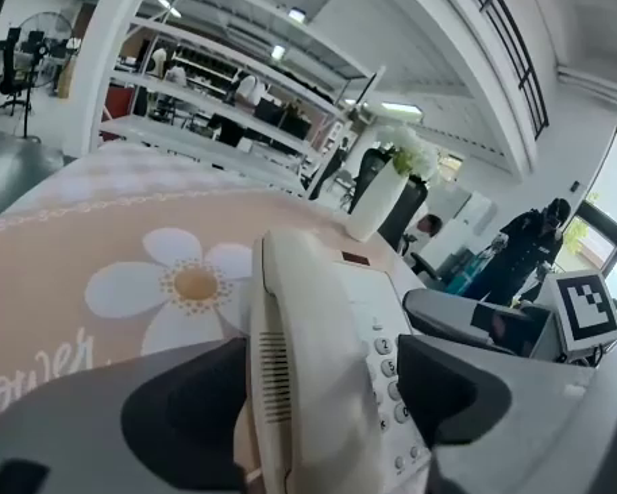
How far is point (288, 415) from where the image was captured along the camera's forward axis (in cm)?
9.2

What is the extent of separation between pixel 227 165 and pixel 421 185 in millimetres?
1590

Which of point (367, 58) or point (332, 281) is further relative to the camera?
point (367, 58)

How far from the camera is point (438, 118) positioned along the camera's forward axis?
3138mm

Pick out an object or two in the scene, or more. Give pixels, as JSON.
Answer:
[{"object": "handset", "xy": [301, 428]}]

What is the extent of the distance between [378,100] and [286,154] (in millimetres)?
3137

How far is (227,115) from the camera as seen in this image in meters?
1.378

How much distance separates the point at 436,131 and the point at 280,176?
421.2cm

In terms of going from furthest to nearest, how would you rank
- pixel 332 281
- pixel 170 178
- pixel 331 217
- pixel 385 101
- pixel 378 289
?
pixel 385 101, pixel 331 217, pixel 170 178, pixel 378 289, pixel 332 281

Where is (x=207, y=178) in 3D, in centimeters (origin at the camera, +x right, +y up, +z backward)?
(-19.0, 12.4, -35.1)

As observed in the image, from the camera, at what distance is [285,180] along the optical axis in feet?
6.276

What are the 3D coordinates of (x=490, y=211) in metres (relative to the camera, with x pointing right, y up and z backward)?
(2.997, 0.566, -2.597)

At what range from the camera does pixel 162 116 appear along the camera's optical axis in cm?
194.3

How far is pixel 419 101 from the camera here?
3012 mm

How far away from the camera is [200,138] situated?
182.2 centimetres

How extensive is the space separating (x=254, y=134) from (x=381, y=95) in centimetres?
311.1

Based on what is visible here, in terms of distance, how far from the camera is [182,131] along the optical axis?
5.775 ft

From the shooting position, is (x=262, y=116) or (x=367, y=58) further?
(x=367, y=58)
